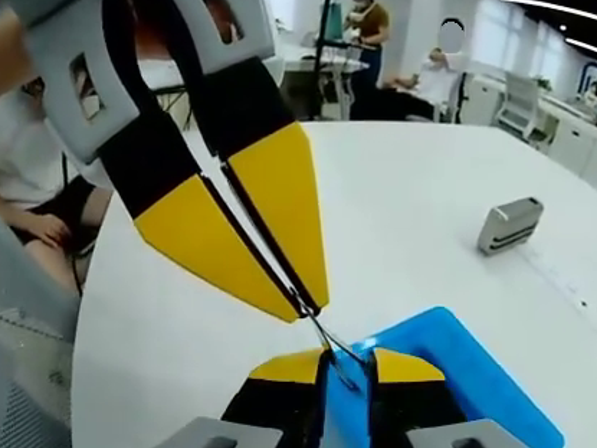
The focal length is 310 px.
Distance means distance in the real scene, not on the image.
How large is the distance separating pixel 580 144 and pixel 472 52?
10.607 ft

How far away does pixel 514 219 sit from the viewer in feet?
1.076

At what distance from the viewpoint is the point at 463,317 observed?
0.921 ft

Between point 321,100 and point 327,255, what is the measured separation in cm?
225.1

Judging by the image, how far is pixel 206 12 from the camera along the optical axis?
0.071 metres

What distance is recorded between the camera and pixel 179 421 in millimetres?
193

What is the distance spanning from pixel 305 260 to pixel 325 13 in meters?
1.961

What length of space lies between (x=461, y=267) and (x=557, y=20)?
6.749 meters

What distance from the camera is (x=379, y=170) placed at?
54.1 centimetres

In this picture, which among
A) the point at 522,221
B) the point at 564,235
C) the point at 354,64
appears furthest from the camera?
the point at 354,64

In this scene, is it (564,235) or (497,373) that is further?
(564,235)

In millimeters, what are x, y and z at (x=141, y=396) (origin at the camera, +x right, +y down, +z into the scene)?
(-138, 146, 203)

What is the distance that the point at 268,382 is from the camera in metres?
0.081

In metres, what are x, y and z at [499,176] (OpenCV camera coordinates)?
(0.443, -0.101, 0.562)

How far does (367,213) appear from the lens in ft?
1.403

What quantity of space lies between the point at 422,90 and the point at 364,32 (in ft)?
2.291

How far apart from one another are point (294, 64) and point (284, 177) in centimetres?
216.8

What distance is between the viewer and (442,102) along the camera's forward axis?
199.3cm

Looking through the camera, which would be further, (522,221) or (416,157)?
(416,157)

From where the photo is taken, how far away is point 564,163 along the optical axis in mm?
1833

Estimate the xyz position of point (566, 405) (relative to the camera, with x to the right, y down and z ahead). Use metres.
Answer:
(0.252, 0.192, 0.171)

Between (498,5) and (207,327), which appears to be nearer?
(207,327)

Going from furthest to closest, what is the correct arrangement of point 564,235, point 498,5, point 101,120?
point 498,5
point 564,235
point 101,120
